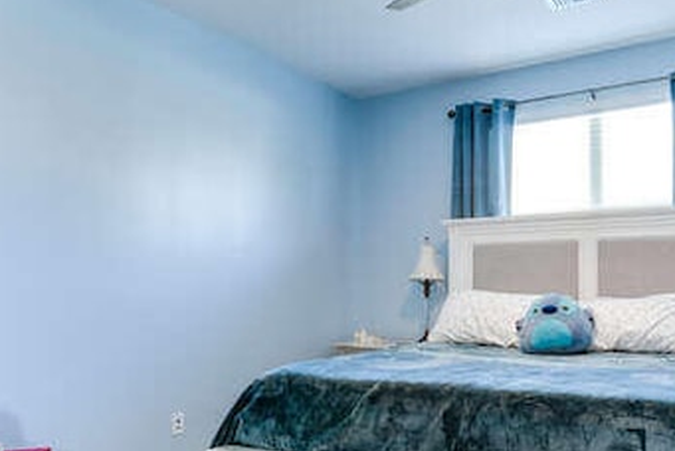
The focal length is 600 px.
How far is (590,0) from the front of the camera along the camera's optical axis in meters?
3.15

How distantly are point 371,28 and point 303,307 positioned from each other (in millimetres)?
1888

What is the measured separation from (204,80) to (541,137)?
2179 mm

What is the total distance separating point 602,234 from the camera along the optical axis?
341 centimetres

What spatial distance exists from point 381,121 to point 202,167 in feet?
5.52

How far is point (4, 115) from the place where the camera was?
2.79 metres

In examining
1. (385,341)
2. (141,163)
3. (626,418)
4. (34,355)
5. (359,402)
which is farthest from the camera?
(385,341)

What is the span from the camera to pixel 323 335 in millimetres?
4428

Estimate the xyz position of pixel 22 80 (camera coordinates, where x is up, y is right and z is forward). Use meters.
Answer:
(0.61, -1.34, 2.86)

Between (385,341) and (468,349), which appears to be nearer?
(468,349)

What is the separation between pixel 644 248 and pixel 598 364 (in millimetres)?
1313

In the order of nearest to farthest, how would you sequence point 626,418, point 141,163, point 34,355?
1. point 626,418
2. point 34,355
3. point 141,163

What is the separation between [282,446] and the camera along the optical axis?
2126 millimetres

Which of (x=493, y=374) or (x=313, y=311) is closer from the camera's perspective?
(x=493, y=374)

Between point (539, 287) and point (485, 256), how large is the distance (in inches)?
17.1

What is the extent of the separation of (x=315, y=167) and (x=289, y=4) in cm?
130

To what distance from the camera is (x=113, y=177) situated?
316 cm

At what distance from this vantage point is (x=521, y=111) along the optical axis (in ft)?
13.4

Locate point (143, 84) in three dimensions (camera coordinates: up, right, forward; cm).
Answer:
(72, -98, 334)

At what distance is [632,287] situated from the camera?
3.24m

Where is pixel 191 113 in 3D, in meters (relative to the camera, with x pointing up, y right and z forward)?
(0.61, -0.80, 3.57)

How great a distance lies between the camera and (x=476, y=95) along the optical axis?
14.1ft

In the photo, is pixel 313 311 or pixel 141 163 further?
pixel 313 311
